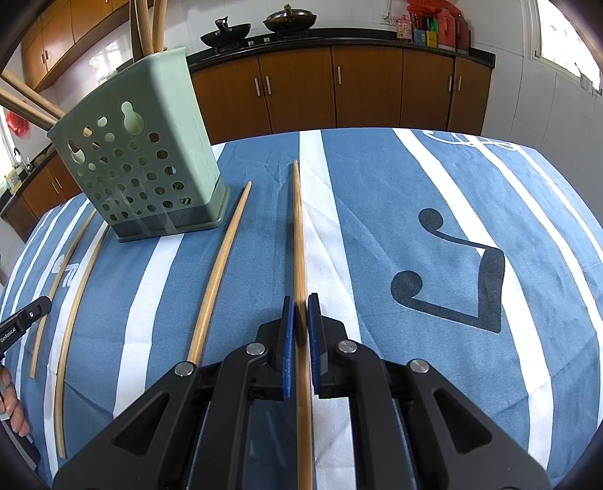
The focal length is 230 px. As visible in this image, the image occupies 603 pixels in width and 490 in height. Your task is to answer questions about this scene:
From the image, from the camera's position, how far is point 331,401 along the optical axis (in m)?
0.10

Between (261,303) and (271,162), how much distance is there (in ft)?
0.54

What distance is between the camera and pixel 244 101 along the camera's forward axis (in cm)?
106.4

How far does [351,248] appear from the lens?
6.12 inches

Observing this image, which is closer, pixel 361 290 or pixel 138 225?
pixel 361 290

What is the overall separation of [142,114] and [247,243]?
120mm

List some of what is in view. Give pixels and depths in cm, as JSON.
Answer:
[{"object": "pale green perforated utensil holder", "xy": [140, 158], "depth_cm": 12.8}]

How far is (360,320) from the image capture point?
122 mm

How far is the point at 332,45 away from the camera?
858 mm

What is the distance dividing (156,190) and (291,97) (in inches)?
47.12

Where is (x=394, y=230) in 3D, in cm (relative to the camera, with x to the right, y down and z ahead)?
(6.9, -1.1, 16.3)

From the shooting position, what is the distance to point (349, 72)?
3.216 feet

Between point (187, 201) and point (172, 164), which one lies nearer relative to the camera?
point (172, 164)

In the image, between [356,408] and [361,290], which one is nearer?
[356,408]

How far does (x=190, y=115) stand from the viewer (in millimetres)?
133

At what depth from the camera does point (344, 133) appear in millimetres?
277

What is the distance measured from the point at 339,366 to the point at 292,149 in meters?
0.24

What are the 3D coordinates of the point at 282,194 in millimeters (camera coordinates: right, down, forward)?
(-17, -45, 202)
